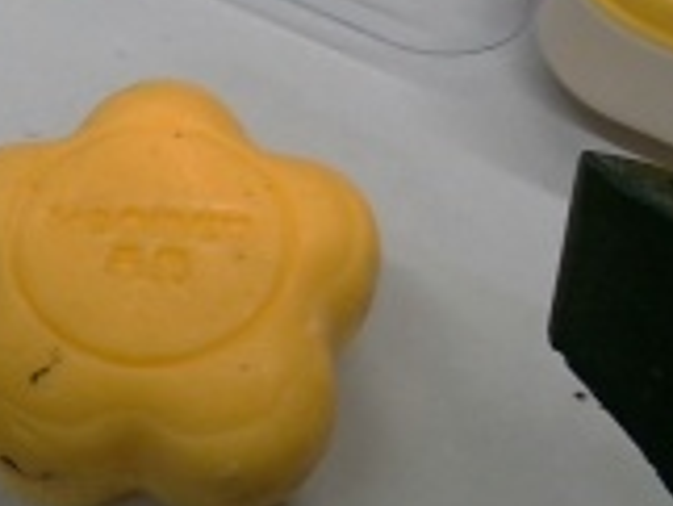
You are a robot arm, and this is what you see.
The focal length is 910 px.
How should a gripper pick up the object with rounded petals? Grip it gently from opposite sides.
Need to know the nearer one: point x=148, y=478 or point x=545, y=378. point x=148, y=478
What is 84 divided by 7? It is 12.
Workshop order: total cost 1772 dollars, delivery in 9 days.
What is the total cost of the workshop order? 1772 dollars.
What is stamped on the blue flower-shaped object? It's yellow-orange, not blue; the stamped lettering is too blurry to read.
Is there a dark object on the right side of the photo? Yes, there is.
